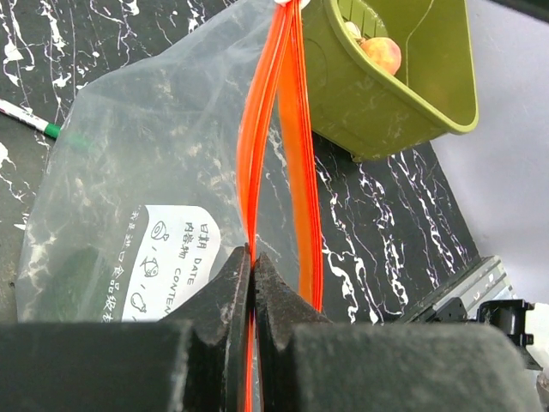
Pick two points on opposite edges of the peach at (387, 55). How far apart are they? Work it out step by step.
Physical size ≈ 6.3 cm
Edge pixels: (371, 39), (399, 67)
Size in pixels = √((399 − 371)² + (67 − 39)²) = 40 px
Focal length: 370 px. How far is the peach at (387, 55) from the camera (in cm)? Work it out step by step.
Distance = focal length × physical size / size in pixels = 370 × 6.3 / 40 = 58.3 cm
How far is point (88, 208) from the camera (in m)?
0.366
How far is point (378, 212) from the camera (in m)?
0.586
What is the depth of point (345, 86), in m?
0.425
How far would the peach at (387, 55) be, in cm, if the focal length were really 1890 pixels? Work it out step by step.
Distance = focal length × physical size / size in pixels = 1890 × 6.3 / 40 = 297.7 cm
